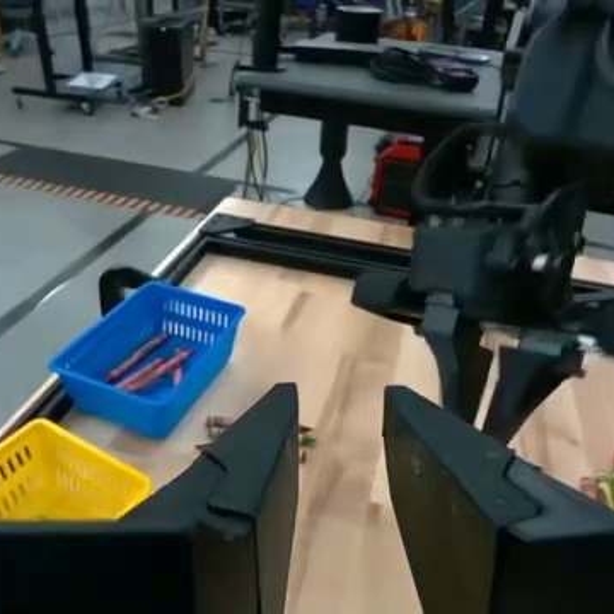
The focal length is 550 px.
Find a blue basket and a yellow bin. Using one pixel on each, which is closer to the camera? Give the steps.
Blue basket: pixel (169, 309), depth ~ 56.8 cm
Yellow bin: pixel (43, 478), depth ~ 41.0 cm
Comparison: 41.0 < 56.8
Answer: yellow bin
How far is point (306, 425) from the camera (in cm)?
49.0
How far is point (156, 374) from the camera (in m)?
0.52
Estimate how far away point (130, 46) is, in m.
4.85
